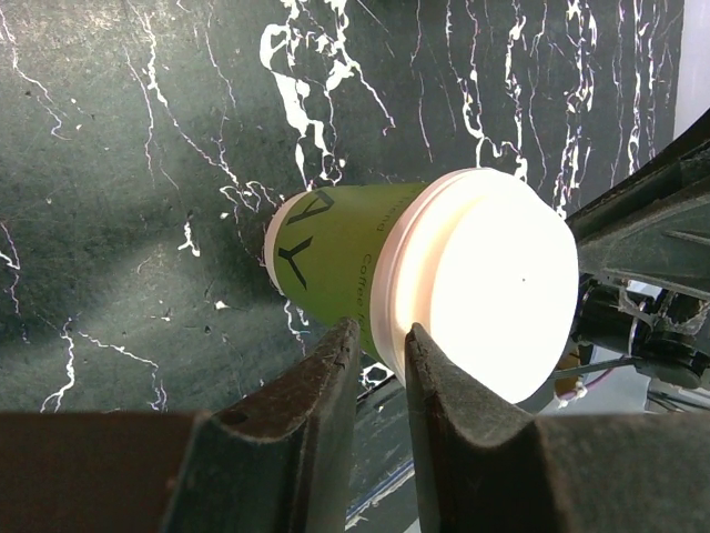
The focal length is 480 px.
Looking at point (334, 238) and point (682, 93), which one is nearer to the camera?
point (334, 238)

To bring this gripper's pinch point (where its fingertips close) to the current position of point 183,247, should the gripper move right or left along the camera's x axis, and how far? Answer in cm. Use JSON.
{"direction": "left", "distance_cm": 8.4}

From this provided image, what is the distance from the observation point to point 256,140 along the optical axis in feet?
0.755

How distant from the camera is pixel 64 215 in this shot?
0.616 feet

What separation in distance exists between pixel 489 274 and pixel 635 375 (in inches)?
24.01

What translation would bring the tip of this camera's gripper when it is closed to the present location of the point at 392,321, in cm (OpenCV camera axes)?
(0.4, -0.2, 0.4)

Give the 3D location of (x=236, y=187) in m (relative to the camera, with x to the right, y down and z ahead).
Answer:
(-0.055, -0.037, 0.228)

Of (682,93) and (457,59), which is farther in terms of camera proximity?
(682,93)

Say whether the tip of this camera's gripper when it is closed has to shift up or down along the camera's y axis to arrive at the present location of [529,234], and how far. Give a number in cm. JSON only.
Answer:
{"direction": "up", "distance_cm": 3.0}

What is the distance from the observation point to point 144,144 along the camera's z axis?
0.657 feet

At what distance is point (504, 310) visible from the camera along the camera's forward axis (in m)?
0.164

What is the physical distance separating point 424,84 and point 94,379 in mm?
233

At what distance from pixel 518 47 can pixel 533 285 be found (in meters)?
0.244

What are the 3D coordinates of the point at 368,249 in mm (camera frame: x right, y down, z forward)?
(5, -6, 170)

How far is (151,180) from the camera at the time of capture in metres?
0.205

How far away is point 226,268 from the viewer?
233 mm

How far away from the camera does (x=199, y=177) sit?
0.216 m

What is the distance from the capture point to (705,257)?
183 mm

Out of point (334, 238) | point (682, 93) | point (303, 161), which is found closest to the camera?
point (334, 238)

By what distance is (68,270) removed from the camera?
7.56 inches

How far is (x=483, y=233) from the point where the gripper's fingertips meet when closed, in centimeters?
4.6

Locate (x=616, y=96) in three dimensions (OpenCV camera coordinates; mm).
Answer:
(255, -166, 450)

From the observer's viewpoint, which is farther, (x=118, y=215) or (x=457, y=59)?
(x=457, y=59)

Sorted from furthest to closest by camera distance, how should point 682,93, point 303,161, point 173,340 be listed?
point 682,93 > point 303,161 > point 173,340

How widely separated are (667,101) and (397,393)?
1.581 ft

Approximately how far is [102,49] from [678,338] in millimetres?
427

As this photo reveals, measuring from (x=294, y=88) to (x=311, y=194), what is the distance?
0.178ft
